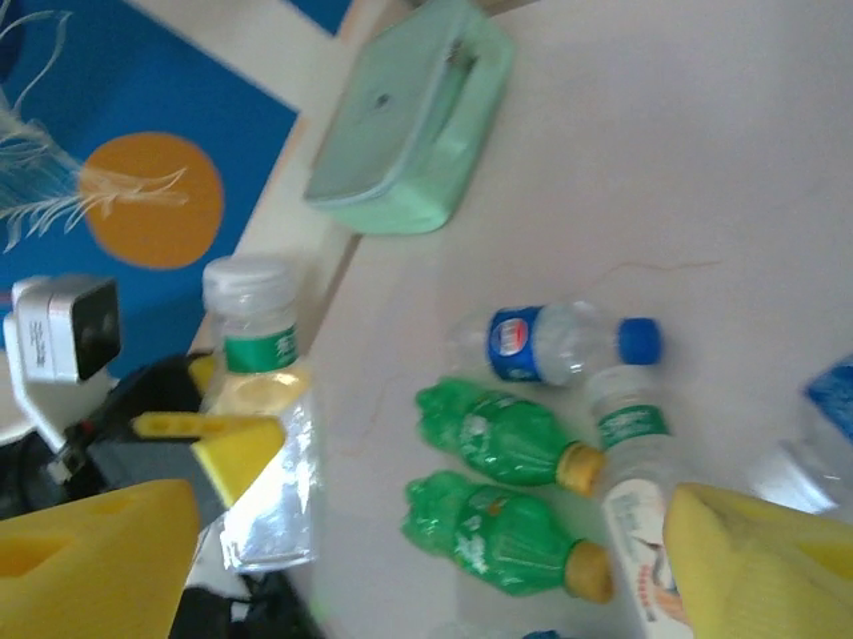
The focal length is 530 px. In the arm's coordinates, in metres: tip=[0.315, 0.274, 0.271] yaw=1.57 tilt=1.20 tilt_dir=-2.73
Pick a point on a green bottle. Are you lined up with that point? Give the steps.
Green bottle: at (504, 435)
Where the gripper would land if lowered vertically: (820, 591)
Error right in the picture ≈ -0.133 m
Error up in the picture ≈ 0.094 m
Picture right, in the arm's axes = (cos(yaw), sin(yaw)) = (cos(1.57), sin(1.57)) = (0.001, 1.000)
Picture up, in the arm's axes = (-sin(yaw), cos(yaw)) = (-1.000, 0.001)
Move = error right * picture right + error up * picture up = -0.133 * (0.001, 1.000) + 0.094 * (-1.000, 0.001) = (-0.094, -0.133) m
Goal = tip + move = (0.315, 0.274) + (-0.094, -0.133) = (0.221, 0.141) m
Length of the move = sqrt((-0.094)^2 + (-0.133)^2) = 0.163 m
Lined up (within 0.02 m)? 0.163 >= 0.02, so no
